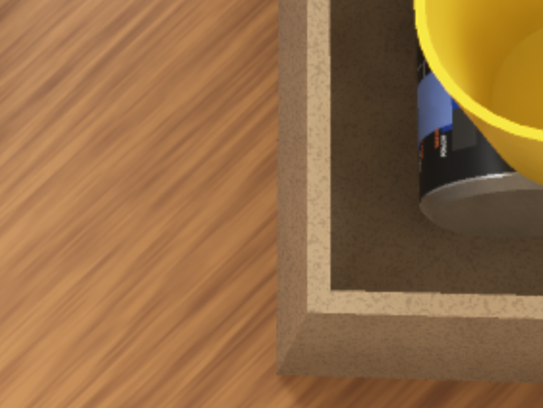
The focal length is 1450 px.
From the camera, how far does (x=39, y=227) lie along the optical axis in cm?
57.0

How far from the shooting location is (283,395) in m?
0.56

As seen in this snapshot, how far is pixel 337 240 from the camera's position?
1.884ft

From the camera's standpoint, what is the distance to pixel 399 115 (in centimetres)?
59.0

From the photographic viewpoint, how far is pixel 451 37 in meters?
0.47
